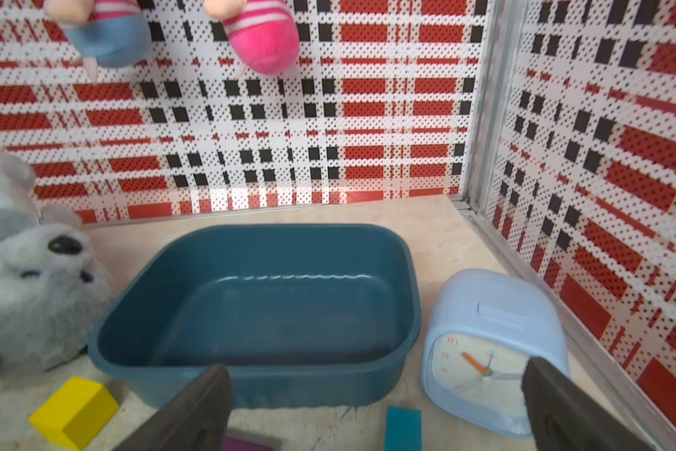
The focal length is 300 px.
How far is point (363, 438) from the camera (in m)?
0.224
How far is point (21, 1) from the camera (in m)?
0.358
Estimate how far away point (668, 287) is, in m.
0.283
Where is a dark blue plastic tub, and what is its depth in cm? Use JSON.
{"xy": [288, 303], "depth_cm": 32.2}
